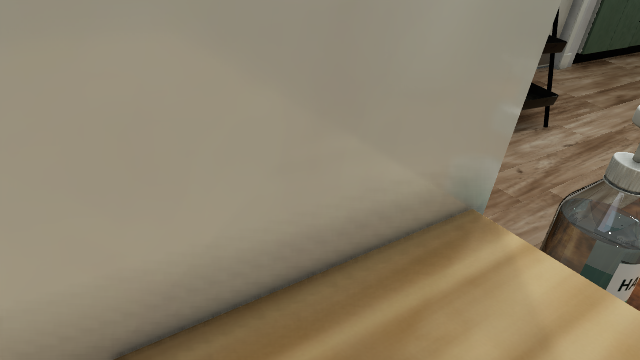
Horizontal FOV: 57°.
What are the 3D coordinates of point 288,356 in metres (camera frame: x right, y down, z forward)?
(-0.013, 0.075, 0.247)

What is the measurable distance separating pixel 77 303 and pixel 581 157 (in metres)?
2.870

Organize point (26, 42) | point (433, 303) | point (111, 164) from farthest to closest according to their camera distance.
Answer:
point (433, 303), point (111, 164), point (26, 42)

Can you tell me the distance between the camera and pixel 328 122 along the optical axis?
250mm

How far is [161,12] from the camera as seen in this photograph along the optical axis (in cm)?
17.5

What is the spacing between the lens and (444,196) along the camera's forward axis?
354 millimetres

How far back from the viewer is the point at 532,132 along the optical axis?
2929mm

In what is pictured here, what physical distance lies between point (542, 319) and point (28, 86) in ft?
0.842

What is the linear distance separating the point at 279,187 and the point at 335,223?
0.051 metres

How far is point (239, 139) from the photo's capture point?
8.69 inches

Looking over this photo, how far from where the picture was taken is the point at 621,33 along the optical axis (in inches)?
175.53

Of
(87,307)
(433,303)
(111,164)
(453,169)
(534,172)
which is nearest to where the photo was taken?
(111,164)

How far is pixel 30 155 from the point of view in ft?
0.556

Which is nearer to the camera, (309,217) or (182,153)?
(182,153)

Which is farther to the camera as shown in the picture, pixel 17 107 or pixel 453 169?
pixel 453 169

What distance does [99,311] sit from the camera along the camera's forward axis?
8.47 inches

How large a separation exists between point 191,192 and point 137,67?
56 mm

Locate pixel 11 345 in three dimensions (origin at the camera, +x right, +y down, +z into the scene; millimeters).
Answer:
(-104, 56, 197)

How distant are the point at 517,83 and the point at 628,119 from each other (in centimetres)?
347.6

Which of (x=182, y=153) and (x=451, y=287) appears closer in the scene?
(x=182, y=153)

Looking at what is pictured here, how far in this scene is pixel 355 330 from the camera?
0.268 meters

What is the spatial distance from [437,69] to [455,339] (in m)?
0.129

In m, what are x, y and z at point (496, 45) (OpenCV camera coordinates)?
(0.094, -0.071, 0.311)
